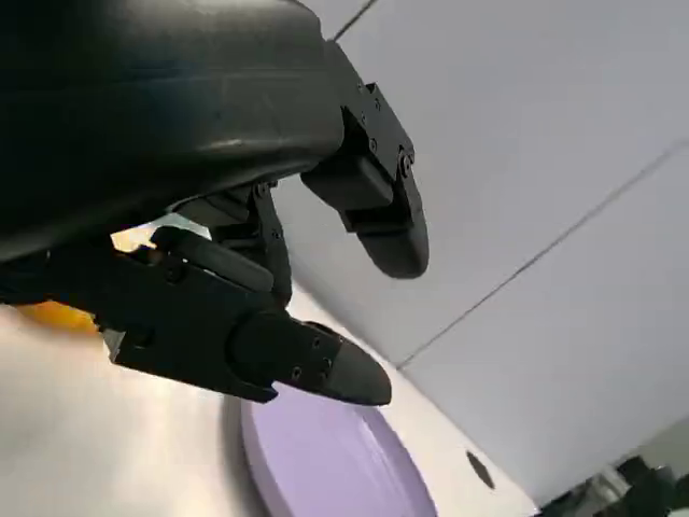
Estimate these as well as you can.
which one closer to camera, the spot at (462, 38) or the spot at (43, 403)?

The spot at (43, 403) is the nearer one.

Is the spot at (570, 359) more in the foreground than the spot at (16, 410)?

no

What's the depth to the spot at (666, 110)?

I'd say 485 mm.

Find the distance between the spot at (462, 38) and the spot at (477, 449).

It comes to 548 mm.

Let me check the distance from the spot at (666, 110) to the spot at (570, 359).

The distance is about 327 mm.

